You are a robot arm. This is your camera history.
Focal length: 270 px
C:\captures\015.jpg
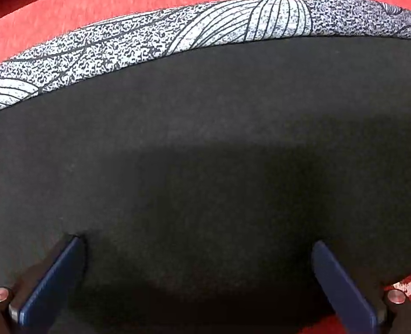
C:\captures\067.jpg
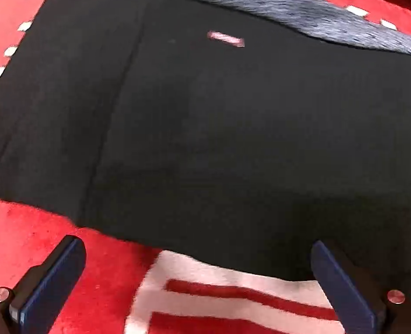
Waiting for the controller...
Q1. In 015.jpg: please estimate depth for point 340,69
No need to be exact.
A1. 130 millimetres

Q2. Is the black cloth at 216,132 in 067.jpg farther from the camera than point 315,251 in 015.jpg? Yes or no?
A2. yes

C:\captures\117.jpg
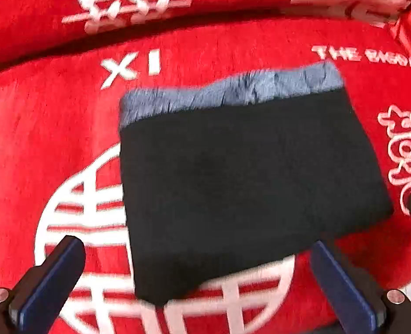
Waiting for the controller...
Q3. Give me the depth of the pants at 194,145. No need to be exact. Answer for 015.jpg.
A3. 119 millimetres

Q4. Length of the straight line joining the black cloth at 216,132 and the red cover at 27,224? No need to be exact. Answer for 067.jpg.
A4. 132 millimetres

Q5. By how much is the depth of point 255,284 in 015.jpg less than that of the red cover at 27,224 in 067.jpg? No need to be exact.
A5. 39 millimetres

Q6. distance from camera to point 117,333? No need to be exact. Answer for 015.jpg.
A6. 100 millimetres

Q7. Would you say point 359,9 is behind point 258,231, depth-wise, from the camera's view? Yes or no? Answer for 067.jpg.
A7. yes

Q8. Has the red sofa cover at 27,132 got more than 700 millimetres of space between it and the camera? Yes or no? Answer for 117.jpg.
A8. no

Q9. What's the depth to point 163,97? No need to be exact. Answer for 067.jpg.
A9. 148 millimetres

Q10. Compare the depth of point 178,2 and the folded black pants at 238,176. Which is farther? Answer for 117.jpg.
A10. point 178,2

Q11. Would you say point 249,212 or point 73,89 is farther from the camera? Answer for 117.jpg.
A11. point 73,89

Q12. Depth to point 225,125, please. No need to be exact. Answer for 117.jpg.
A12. 286 millimetres

